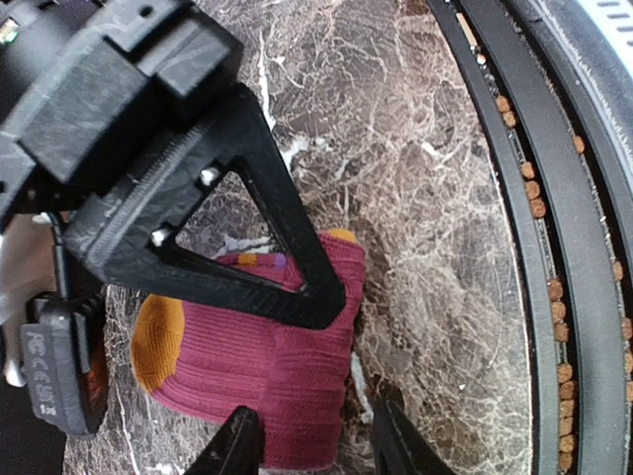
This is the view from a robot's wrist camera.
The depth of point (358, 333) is 14 cm.
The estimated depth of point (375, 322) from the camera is 13 cm.
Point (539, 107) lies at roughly 12 cm from the camera.
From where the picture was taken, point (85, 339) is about 9 cm away.
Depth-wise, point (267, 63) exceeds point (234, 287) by 11 cm.
